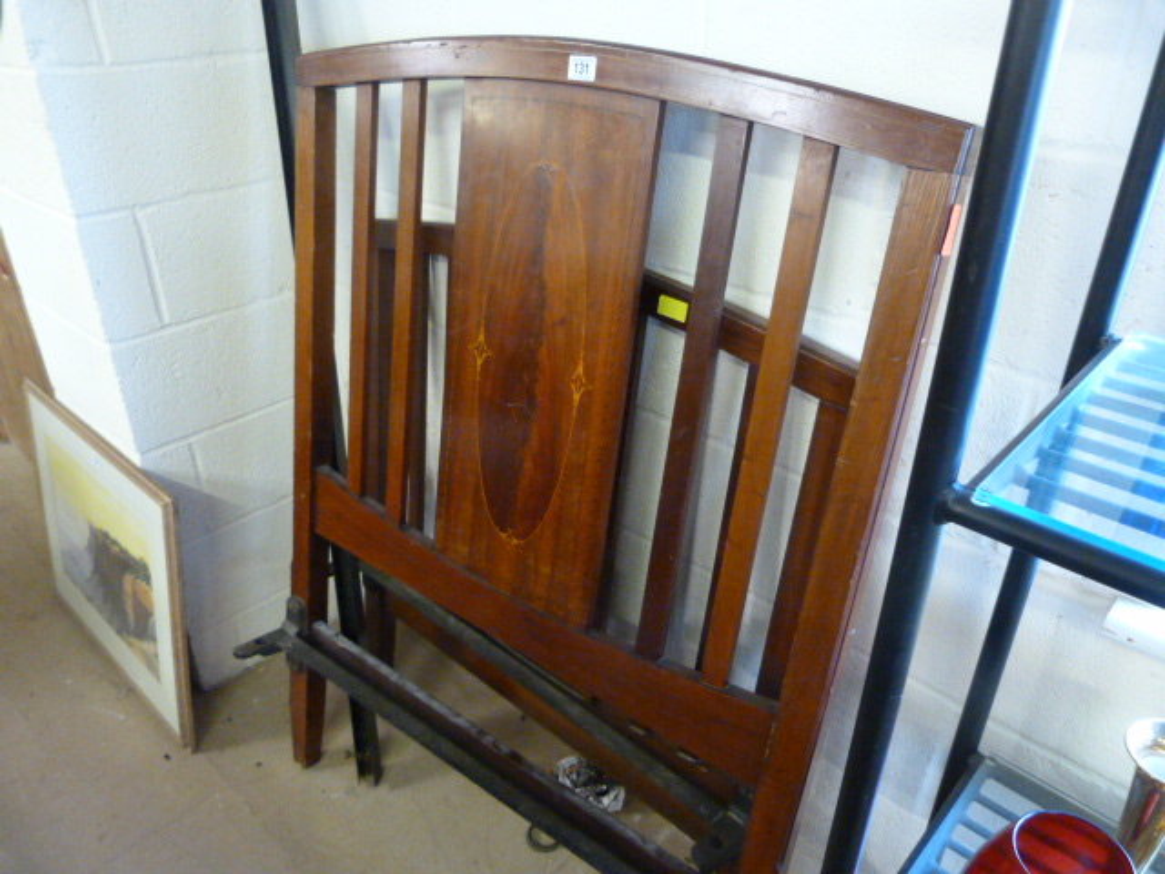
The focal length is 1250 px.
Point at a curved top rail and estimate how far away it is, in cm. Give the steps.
Pixel: (663, 81)
Opposite edges: (303, 59), (969, 135)
Size in pixels = √((969 − 303)² + (135 − 59)²) = 670 px
Real size ≈ 75.7 cm
Depth = focal length × real size / size in pixels = 1250 × 75.7 / 670 = 141.2 cm
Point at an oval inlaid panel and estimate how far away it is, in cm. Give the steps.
Pixel: (532, 348)
Opposite edges: (514, 538), (547, 162)
Size in pixels = √((547 − 514)² + (538 − 162)²) = 377 px
Real size ≈ 49.0 cm
Depth = focal length × real size / size in pixels = 1250 × 49.0 / 377 = 162.5 cm
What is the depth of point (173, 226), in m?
2.082
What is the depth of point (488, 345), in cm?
167.1
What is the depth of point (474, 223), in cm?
163.7
